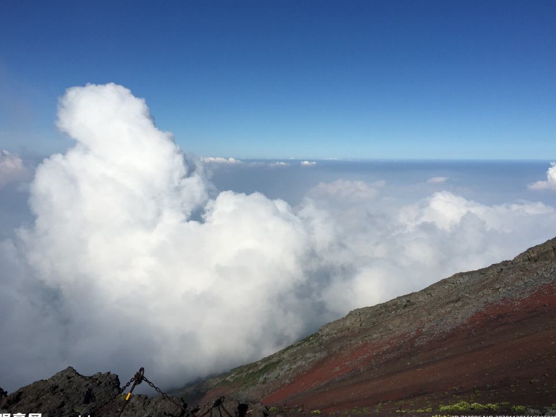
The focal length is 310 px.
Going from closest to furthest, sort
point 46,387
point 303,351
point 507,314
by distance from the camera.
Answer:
point 46,387 < point 507,314 < point 303,351

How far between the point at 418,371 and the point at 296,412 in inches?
511

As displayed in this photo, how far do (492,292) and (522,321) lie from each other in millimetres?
12329

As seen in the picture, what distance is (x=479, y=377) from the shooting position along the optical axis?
22678mm

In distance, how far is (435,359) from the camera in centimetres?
3087

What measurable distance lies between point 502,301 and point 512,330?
9.81 meters

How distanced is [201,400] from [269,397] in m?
38.9

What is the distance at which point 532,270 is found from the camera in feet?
141

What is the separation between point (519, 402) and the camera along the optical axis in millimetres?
16872

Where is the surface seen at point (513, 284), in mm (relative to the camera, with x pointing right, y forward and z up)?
(32255, 41909, -10504)

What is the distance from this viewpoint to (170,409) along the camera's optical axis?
669 inches

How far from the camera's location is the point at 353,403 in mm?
26261

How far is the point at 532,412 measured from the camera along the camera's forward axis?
14.5 meters

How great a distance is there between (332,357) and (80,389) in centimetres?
4024

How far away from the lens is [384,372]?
33.1 metres

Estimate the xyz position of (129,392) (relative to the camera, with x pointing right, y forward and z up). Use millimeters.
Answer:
(-6979, 14590, -8663)

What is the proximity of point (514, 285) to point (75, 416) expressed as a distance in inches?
1946

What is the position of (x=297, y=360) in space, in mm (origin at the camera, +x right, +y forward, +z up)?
(3666, 57735, -28468)

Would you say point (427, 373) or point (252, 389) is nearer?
point (427, 373)

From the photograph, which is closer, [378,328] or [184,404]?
[184,404]

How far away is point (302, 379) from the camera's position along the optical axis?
48203 millimetres

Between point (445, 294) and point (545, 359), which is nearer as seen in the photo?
point (545, 359)

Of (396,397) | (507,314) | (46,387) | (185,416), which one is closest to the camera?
(185,416)
